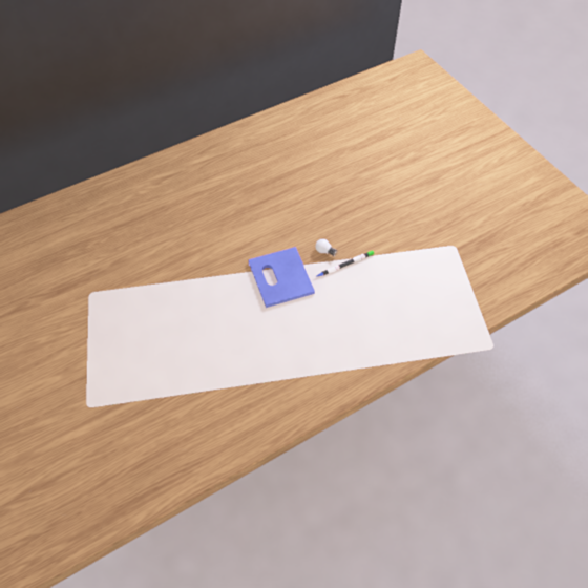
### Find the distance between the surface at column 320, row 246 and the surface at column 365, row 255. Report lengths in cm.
Approximately 8 cm

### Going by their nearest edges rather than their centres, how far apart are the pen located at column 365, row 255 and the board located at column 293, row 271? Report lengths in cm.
Approximately 1 cm

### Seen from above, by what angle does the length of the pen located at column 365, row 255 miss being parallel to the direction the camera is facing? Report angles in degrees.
Approximately 63 degrees

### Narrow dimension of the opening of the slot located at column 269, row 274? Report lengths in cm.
Approximately 2 cm

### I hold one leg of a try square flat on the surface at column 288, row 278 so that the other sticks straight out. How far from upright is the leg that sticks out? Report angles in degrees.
Approximately 0 degrees

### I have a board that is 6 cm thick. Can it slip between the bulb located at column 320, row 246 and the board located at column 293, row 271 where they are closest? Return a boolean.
False

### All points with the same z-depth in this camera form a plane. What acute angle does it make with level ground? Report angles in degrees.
Approximately 33 degrees

